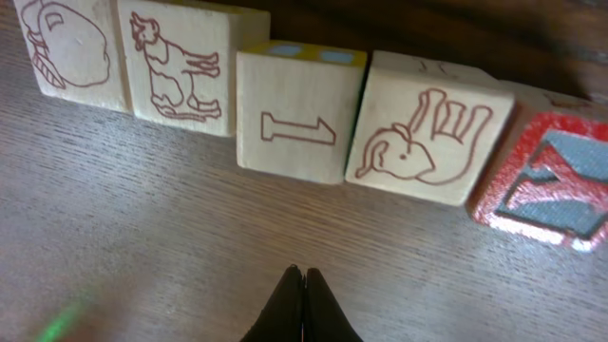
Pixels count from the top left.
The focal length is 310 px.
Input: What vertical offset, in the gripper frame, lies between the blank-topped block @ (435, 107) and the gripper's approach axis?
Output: Up by 5.6 centimetres.
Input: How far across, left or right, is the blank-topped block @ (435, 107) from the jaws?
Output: Right by 2.9 centimetres.
